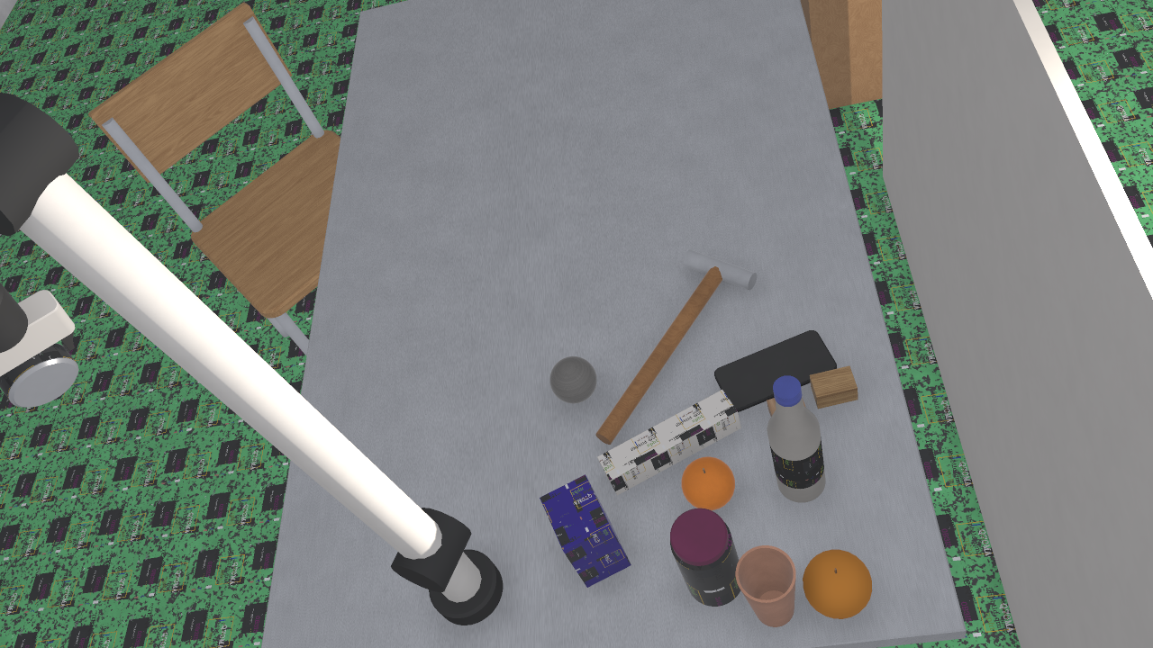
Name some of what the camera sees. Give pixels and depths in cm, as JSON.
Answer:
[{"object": "phone", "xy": [771, 364], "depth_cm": 137.0}, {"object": "hammer", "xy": [675, 335], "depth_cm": 141.8}]

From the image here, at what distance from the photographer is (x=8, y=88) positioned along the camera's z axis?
12.887 feet

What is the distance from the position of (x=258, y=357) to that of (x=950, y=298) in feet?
4.827

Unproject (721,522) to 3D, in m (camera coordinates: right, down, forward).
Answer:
(0.161, 0.221, 1.114)

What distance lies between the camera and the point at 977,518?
202.9 cm

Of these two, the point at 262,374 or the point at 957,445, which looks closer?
the point at 262,374

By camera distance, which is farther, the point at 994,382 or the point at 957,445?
the point at 957,445

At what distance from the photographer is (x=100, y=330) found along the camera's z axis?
2.998m

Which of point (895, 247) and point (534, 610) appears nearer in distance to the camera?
point (534, 610)

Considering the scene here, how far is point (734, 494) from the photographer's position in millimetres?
1283

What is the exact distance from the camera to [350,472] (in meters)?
1.017

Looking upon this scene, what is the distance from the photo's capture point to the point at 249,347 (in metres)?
0.900

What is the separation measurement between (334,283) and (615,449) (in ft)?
2.075

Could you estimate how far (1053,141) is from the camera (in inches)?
46.12

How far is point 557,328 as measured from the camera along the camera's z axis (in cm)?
150.8

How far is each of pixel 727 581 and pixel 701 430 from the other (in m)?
0.214

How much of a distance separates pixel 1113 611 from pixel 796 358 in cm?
50.0

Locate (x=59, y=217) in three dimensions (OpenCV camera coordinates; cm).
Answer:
(-37.7, -7.8, 72.9)
